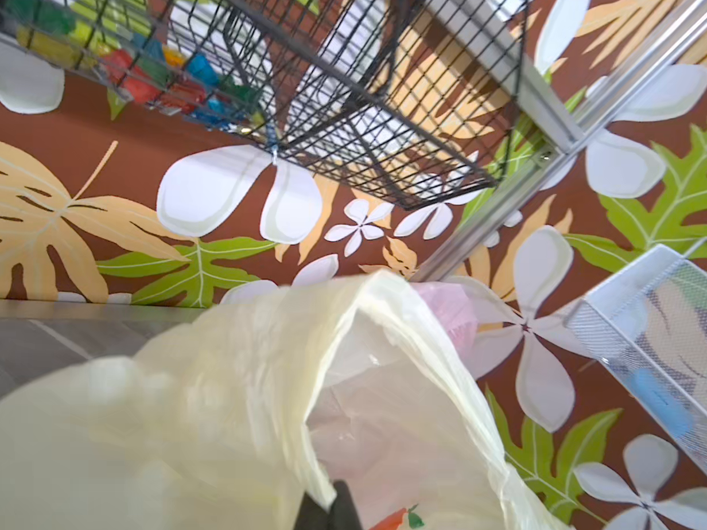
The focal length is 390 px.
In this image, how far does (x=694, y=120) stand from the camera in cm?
49.0

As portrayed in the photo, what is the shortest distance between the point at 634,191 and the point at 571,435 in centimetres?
30.4

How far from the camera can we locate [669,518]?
44.9cm

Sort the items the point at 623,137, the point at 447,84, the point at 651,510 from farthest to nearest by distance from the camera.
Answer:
the point at 623,137 → the point at 651,510 → the point at 447,84

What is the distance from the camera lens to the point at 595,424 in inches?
20.04

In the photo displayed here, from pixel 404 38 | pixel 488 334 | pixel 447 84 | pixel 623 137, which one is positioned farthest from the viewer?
pixel 488 334

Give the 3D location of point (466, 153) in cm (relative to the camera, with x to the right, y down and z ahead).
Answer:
(14.1, -13.1, 51.0)

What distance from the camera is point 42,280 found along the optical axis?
1.131 feet

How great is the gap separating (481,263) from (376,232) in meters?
0.207

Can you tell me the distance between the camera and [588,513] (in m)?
0.501

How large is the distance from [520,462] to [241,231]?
1.620ft

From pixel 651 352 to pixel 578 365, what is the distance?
0.261 feet

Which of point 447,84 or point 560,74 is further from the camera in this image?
point 560,74

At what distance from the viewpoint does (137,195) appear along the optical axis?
331 millimetres

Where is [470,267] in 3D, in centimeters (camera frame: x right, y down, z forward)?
(19.1, 0.5, 65.6)

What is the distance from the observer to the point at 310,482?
0.262ft

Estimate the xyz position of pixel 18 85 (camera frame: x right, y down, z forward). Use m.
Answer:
(-0.216, -0.108, 0.238)

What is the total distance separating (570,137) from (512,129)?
2.95 inches

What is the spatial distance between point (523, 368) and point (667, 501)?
0.650ft

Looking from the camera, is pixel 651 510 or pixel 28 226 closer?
pixel 28 226

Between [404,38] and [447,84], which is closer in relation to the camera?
[404,38]

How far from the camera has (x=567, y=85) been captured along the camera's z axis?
501 millimetres

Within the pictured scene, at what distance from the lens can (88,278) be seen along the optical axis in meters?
0.369
